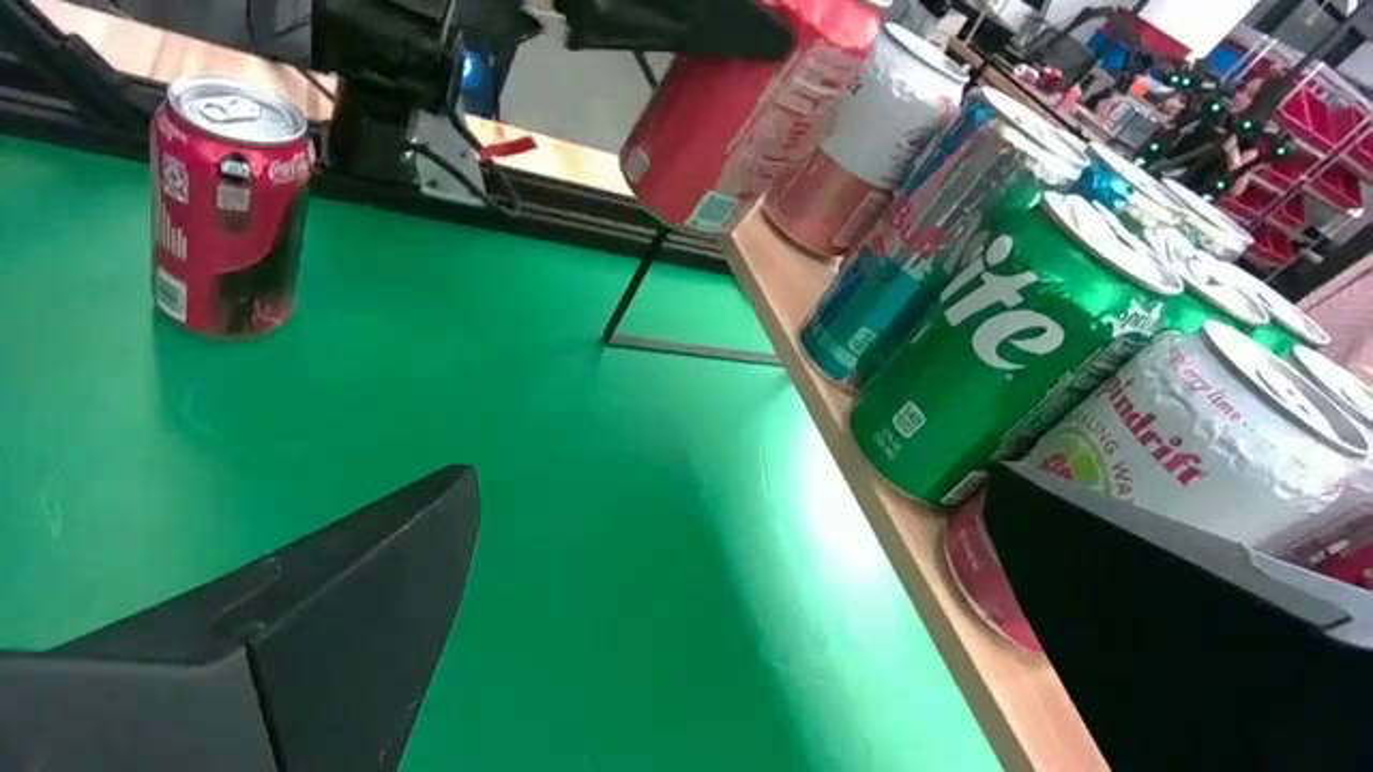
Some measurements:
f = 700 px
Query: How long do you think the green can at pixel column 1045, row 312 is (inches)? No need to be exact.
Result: 5 inches
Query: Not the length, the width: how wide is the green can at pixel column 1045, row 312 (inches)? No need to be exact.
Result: 2 inches
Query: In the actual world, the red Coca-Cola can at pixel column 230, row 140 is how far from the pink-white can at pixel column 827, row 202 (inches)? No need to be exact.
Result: 12 inches
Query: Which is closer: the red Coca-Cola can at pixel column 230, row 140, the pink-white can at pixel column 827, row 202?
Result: The red Coca-Cola can
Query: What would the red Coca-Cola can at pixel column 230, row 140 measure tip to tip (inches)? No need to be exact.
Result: 5 inches
